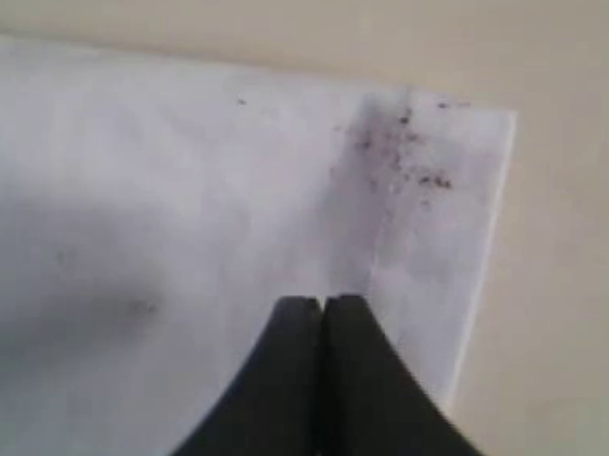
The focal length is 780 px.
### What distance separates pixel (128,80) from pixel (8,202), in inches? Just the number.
1.4

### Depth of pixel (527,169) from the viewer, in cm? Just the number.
16.2

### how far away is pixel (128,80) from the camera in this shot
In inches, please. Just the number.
6.5

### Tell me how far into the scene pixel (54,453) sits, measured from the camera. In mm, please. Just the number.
159

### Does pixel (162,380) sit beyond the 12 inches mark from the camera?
no

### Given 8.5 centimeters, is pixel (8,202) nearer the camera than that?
no

